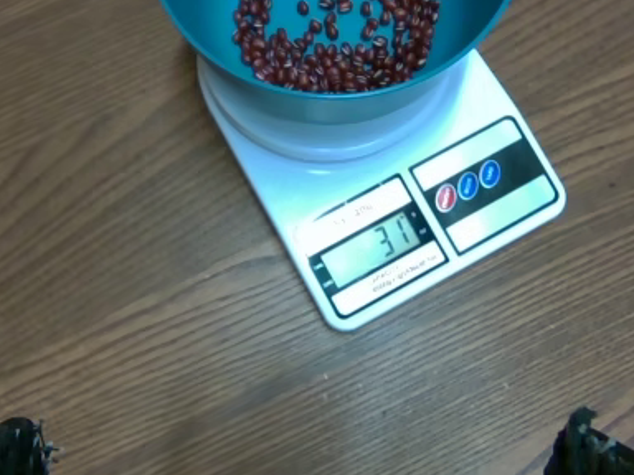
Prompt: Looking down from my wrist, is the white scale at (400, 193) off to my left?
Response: No.

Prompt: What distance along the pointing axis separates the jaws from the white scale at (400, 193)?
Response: 8.3 inches.

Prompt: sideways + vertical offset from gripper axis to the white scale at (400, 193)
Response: Right by 2.0 inches, down by 1.0 inches.

